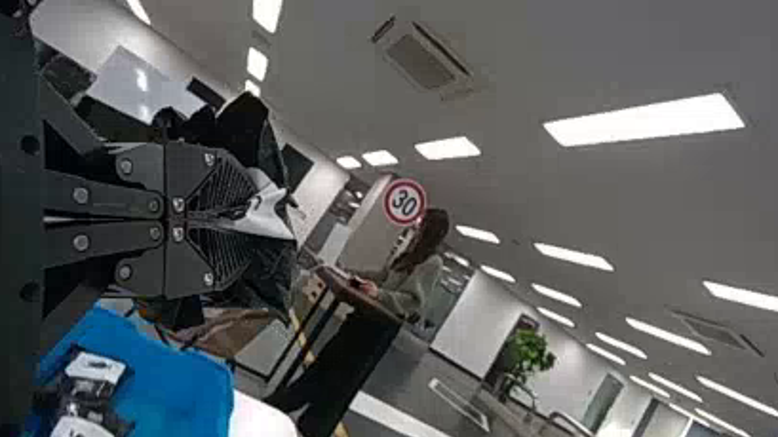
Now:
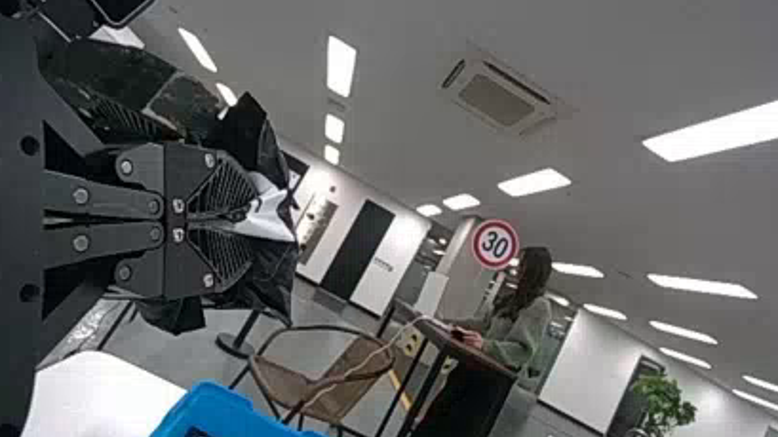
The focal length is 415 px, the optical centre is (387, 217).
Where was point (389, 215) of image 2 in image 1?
[307, 163]
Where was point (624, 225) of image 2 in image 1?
[521, 197]
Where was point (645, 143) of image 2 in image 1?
[545, 126]
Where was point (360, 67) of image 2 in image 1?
[288, 5]
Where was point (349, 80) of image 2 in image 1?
[276, 16]
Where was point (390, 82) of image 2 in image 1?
[320, 26]
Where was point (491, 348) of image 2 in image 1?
[385, 298]
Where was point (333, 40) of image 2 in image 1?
out of view
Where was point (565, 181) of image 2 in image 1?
[476, 151]
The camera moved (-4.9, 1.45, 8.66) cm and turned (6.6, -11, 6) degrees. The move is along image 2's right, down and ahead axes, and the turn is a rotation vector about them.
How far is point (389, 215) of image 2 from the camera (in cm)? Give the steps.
Match in image 1: (307, 163)
Lens distortion: small
With the camera's turn undone = (307, 163) rotated by (-6.6, 11, -6) degrees = (385, 216)
Parallax in x = 385 - 389 = -4 px, too small to triangulate
Estimated depth ≈ 649.9 cm
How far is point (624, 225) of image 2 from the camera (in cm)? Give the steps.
Match in image 1: (521, 197)
Lens distortion: small
With the camera's turn undone = (521, 197) rotated by (-6.6, 11, -6) degrees = (615, 226)
Parallax in x = 615 - 624 = -9 px, too small to triangulate
Estimated depth ≈ 405.9 cm
